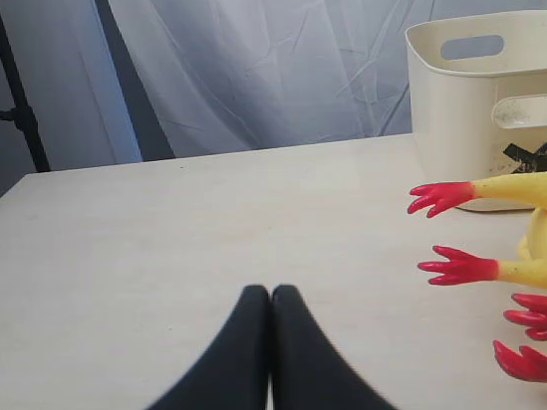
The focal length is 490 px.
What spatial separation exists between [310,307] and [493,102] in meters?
0.23

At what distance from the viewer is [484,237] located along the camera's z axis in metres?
0.45

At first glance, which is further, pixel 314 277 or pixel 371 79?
pixel 371 79

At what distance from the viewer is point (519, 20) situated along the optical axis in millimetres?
586

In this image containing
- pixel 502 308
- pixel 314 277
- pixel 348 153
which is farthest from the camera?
pixel 348 153

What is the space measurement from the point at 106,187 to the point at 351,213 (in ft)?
1.09

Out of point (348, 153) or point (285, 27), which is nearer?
point (348, 153)

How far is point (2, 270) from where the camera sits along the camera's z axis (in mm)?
509

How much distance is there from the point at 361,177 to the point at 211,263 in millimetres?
216

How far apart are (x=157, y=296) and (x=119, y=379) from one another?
9.0 cm

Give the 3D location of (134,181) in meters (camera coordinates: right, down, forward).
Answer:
(-0.187, -0.032, 0.656)

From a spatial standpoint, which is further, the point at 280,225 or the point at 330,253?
the point at 280,225

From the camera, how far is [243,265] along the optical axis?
1.514 feet

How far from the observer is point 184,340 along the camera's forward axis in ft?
1.27

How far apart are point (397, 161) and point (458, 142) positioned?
157 mm

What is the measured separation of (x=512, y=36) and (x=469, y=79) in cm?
24.5

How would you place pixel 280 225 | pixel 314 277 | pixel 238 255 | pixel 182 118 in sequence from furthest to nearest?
pixel 182 118
pixel 280 225
pixel 238 255
pixel 314 277

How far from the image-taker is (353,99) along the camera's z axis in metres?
0.82

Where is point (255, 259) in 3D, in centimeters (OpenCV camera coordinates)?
(-1.7, 5.2, 46.8)

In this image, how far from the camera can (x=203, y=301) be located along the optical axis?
16.76 inches

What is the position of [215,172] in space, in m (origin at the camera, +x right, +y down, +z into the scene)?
(-0.077, -0.043, 0.647)

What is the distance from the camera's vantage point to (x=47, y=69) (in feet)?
3.14

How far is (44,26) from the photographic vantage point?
90.4 centimetres
